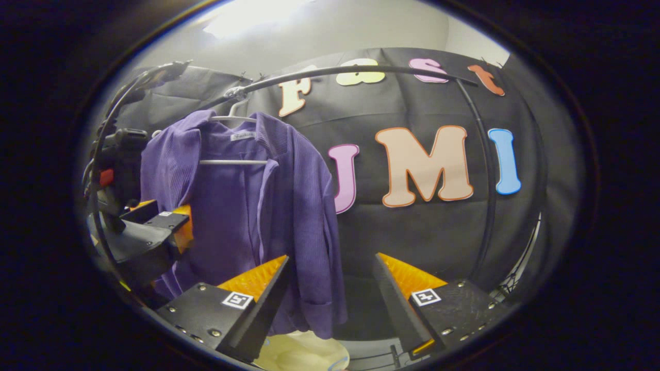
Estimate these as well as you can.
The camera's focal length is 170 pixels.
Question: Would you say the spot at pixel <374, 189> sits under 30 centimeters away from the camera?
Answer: Nope

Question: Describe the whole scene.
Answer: Through a round fisheye view, a purple long-sleeved garment hangs on a white hanger in front of a dark backdrop. Large colourful letters decorate the backdrop to the right of and above the garment. Black gripper fingers with orange tips reach in from the bottom, and more black and orange equipment is at the left.

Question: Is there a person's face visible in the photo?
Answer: No, no face is visible.

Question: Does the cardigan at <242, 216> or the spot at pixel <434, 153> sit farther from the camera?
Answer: The spot at pixel <434, 153>

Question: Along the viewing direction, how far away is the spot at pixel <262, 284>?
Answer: Approximately 8.7 centimeters

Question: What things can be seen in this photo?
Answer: A purple garment on a white hanger, colourful cut-out letters on a dark backdrop, black gripper parts with orange tips, and a pale rounded object at the bottom.

